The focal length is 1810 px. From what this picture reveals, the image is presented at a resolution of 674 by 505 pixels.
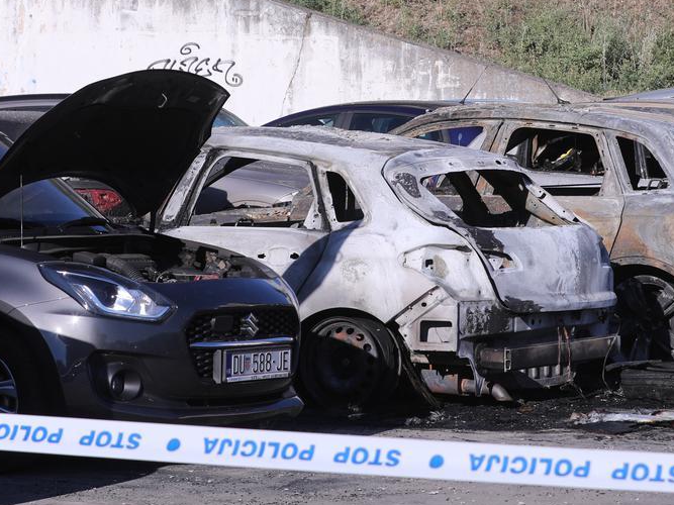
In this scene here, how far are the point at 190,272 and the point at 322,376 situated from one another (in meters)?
1.30

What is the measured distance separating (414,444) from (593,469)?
50 centimetres

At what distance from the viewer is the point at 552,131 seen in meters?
11.2

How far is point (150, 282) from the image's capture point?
842 cm

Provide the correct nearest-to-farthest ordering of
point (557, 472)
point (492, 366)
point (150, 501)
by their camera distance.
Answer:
point (557, 472) → point (150, 501) → point (492, 366)

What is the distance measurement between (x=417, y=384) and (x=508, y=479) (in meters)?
4.83

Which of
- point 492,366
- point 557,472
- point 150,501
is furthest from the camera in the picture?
point 492,366

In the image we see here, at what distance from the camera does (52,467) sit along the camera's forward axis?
8.65 metres

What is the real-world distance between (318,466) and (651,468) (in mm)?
902

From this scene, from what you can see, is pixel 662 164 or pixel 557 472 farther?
pixel 662 164

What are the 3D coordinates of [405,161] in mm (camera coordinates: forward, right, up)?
(9863, 374, 497)

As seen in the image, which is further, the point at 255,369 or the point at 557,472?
the point at 255,369

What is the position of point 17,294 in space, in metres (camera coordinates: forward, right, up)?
(8.31, -1.43, -0.18)

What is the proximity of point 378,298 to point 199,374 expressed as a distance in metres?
1.51

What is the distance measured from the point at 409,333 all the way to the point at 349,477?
1.23 metres

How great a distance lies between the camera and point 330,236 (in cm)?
978

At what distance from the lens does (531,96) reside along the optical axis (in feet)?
71.5

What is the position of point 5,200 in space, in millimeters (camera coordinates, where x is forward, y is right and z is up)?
(9209, -1651, 264)

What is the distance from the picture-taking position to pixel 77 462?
8784 millimetres

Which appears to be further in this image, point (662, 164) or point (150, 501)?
point (662, 164)

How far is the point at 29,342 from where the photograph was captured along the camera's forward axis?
27.0 ft

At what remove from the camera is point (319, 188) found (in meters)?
9.92

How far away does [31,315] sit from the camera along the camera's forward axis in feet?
27.0
